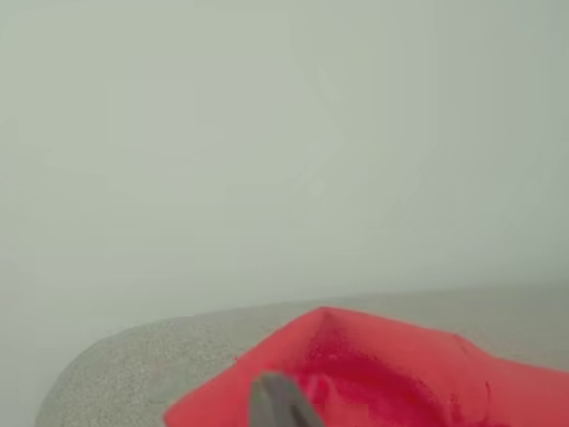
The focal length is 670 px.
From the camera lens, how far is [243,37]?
49.6cm

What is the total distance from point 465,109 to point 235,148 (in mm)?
178

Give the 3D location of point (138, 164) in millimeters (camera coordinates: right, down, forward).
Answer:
(-112, -39, 519)

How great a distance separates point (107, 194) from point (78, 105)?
76mm

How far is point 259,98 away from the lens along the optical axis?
0.524 meters

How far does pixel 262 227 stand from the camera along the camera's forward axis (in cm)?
57.2

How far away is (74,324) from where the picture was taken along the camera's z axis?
0.554m

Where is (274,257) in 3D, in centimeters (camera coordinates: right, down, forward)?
(-1.0, 3.7, 57.8)

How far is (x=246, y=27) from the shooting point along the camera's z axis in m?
0.493

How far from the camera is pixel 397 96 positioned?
55.5 cm

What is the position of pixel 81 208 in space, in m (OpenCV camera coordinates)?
(-0.159, -0.006, 0.518)

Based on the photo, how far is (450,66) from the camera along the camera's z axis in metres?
0.555

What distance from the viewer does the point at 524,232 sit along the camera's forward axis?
630 mm

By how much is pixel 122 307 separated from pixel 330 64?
249 millimetres

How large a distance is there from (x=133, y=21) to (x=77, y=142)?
97 millimetres

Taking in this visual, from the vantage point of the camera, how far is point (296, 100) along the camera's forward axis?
0.533 metres
